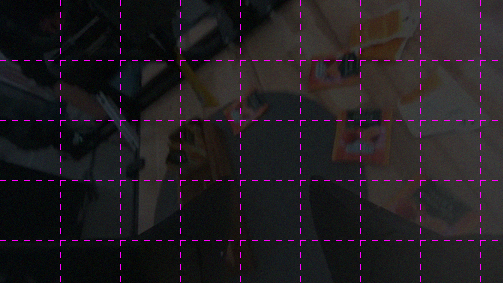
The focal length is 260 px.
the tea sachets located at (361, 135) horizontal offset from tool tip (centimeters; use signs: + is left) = -13
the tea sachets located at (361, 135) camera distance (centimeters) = 32
